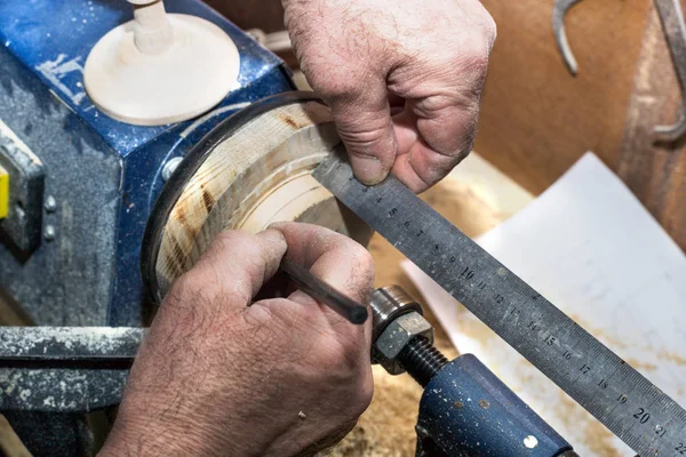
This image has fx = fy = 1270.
[INFO] the hex nut at [399, 339] depth from viewpoint: 63.3cm
[INFO] far object the spot at pixel [301, 344] vs the spot at pixel [74, 105]: the spot at pixel [74, 105]
[INFO] sensor-to-turned wooden workpiece at [256, 185] distance: 68.9cm
[INFO] the spot at pixel [469, 3] depth: 69.2cm
[INFO] the spot at pixel [542, 314] camera depth: 63.7cm
